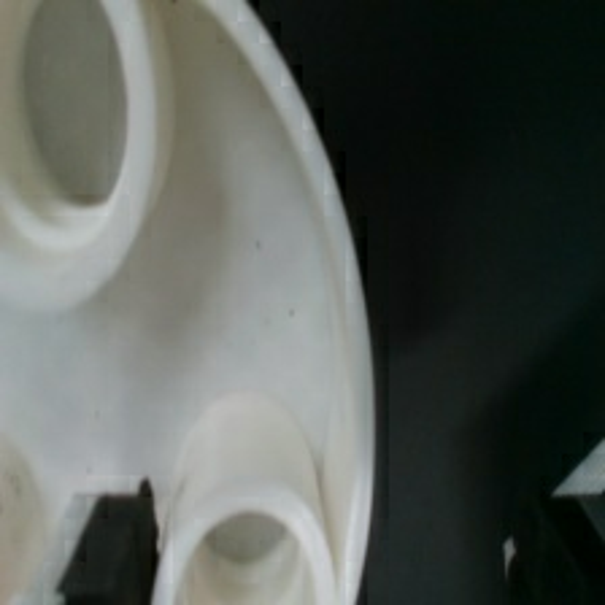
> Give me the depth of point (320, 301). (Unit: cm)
Close to 8.8 cm.
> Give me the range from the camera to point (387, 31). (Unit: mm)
It's about 94 mm away.
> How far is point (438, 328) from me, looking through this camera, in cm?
Its depth is about 10.8 cm.
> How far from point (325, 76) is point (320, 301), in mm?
I get 28 mm.
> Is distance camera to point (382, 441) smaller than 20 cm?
Yes
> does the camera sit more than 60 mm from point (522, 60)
Yes
